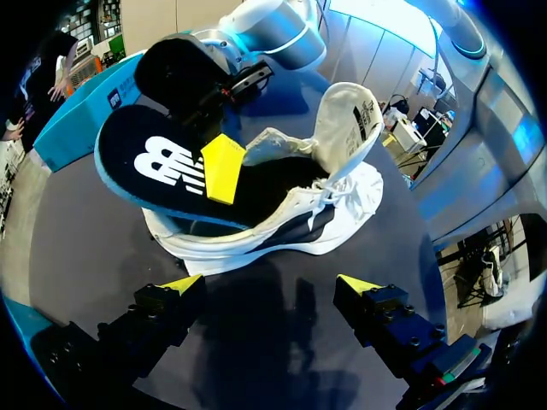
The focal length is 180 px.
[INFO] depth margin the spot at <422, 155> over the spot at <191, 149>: 150.6 cm
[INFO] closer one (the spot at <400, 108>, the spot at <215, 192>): the spot at <215, 192>
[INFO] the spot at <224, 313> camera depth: 17.2 cm
